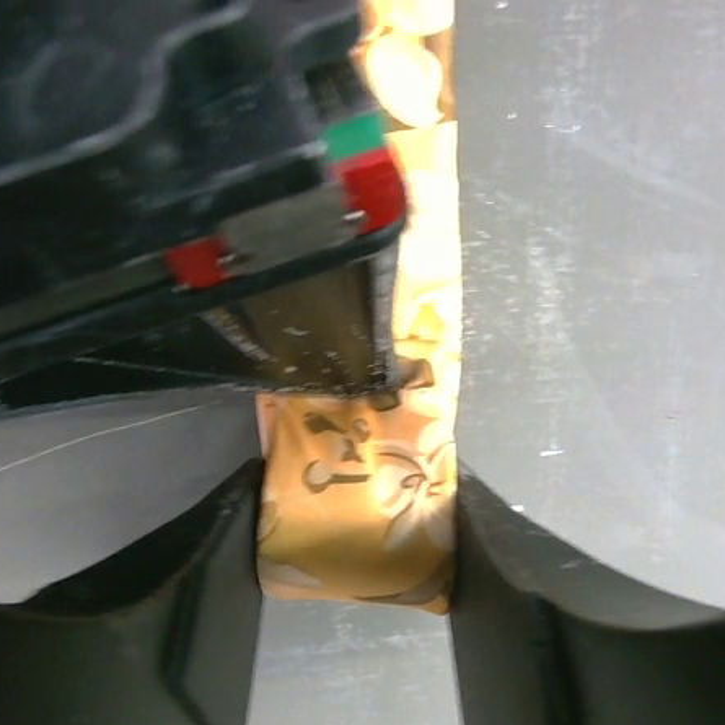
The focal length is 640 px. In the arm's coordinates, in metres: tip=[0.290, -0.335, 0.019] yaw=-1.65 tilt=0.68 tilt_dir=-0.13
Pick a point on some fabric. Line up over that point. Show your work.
Fabric: pixel (360, 476)
Going straight down, the gripper lands at: (352, 473)
Error right in the picture ≈ 0.001 m
Error up in the picture ≈ 0.006 m
Picture right, in the arm's axes = (cos(yaw), sin(yaw)) = (cos(-1.65), sin(-1.65)) = (-0.079, -0.997)
Picture up, in the arm's axes = (-sin(yaw), cos(yaw)) = (0.997, -0.079)
Move = error right · picture right + error up · picture up = 0.001 · (-0.079, -0.997) + 0.006 · (0.997, -0.079) = (0.006, -0.001) m
New position = tip + move = (0.290, -0.335) + (0.006, -0.001) = (0.296, -0.336) m
Length of the move = √(0.006² + (-0.001)²) = 0.006 m
Lined up before the move (within 0.02 m)? 0.006 < 0.02, so yes
